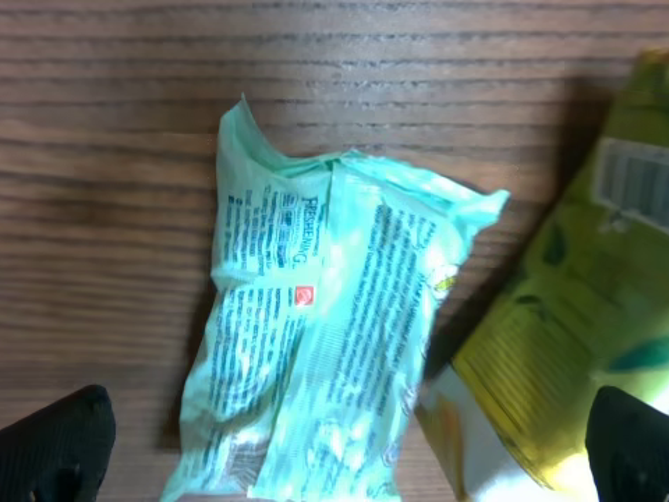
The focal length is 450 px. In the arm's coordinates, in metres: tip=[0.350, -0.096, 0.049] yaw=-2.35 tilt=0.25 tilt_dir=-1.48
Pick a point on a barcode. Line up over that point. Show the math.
Barcode: pixel (662, 186)
Going straight down, the gripper lands at: (321, 346)
Offset right in the image: about 0.077 m
Offset up in the image: about 0.045 m
Image right, in the arm's axes = (cos(yaw), sin(yaw)) = (cos(-2.35), sin(-2.35)) = (-0.703, -0.711)
Image up, in the arm's axes = (-sin(yaw), cos(yaw)) = (0.711, -0.703)
Move = offset right * image right + offset up * image up = 0.077 * (-0.703, -0.711) + 0.045 * (0.711, -0.703) = (-0.022, -0.086) m
New position = tip + move = (0.350, -0.096) + (-0.022, -0.086) = (0.328, -0.182) m
Length of the move = sqrt((-0.022)^2 + (-0.086)^2) = 0.089 m
Lined up to begin with (within 0.02 m)? 0.089 >= 0.02, so no
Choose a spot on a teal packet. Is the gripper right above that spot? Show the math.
Teal packet: pixel (346, 227)
Going straight down, the gripper lands at: (321, 346)
Offset right in the image: about 0.006 m
Offset up in the image: about 0.034 m
Image right, in the arm's axes = (cos(yaw), sin(yaw)) = (cos(-2.35), sin(-2.35)) = (-0.703, -0.711)
Image up, in the arm's axes = (-sin(yaw), cos(yaw)) = (0.711, -0.703)
Move = offset right * image right + offset up * image up = 0.006 * (-0.703, -0.711) + 0.034 * (0.711, -0.703) = (0.020, -0.028) m
New position = tip + move = (0.350, -0.096) + (0.020, -0.028) = (0.370, -0.124) m
Length of the move = sqrt(0.020^2 + (-0.028)^2) = 0.034 m
Lined up (within 0.02 m)? 0.034 >= 0.02, so no
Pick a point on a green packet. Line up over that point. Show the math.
Green packet: pixel (652, 272)
Going straight down, the gripper lands at: (321, 346)
Offset right in the image: about 0.074 m
Offset up in the image: about 0.026 m
Image right, in the arm's axes = (cos(yaw), sin(yaw)) = (cos(-2.35), sin(-2.35)) = (-0.703, -0.711)
Image up, in the arm's axes = (-sin(yaw), cos(yaw)) = (0.711, -0.703)
Move = offset right * image right + offset up * image up = 0.074 * (-0.703, -0.711) + 0.026 * (0.711, -0.703) = (-0.034, -0.071) m
New position = tip + move = (0.350, -0.096) + (-0.034, -0.071) = (0.316, -0.167) m
Length of the move = sqrt((-0.034)^2 + (-0.071)^2) = 0.079 m
Lined up to begin with (within 0.02 m)? 0.079 >= 0.02, so no
